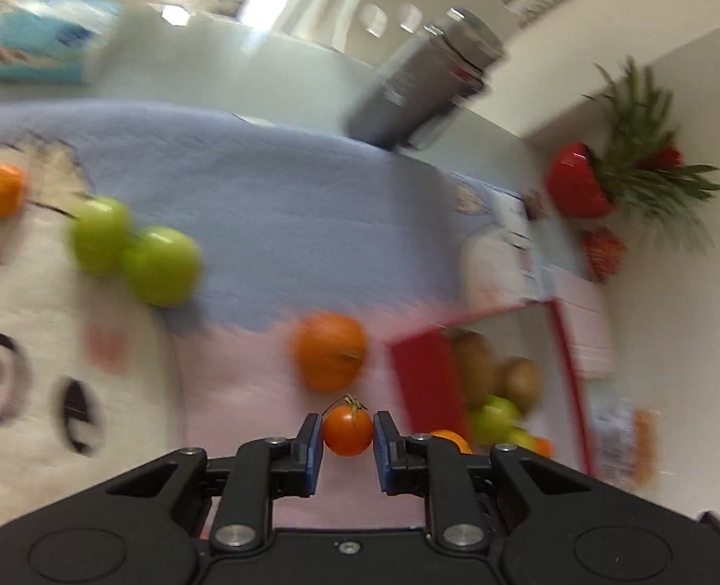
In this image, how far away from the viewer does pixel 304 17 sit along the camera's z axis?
18.45 inches

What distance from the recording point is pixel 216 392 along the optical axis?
0.243 m

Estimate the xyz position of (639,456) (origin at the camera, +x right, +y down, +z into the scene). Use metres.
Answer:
(0.468, 0.256, 0.480)

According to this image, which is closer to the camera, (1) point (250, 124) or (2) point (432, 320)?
(1) point (250, 124)

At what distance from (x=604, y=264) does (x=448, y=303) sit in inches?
18.12

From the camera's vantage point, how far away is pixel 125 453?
19.5 cm

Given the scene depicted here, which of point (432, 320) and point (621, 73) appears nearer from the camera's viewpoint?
point (432, 320)

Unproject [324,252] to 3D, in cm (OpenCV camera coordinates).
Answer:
(-3.0, -3.4, 32.6)

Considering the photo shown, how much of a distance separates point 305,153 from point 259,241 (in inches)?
3.93

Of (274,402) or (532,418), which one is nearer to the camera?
(274,402)

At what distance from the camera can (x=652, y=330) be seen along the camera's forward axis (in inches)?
24.74

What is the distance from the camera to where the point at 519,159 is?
0.668 m

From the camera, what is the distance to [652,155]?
51.3 cm

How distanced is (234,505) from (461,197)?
1.423 ft

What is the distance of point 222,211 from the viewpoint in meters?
0.284

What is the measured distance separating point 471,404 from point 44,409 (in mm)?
336

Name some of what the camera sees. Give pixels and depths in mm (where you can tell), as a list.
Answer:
- dark cylindrical bin (426, 75): 327 mm
- blue tissue pack (42, 49)
- small orange tomato (347, 429)
- red-rimmed box (418, 376): 299 mm
- small orange fruit (3, 189)
- plant (645, 150): 507 mm

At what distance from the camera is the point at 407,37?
1.832 feet
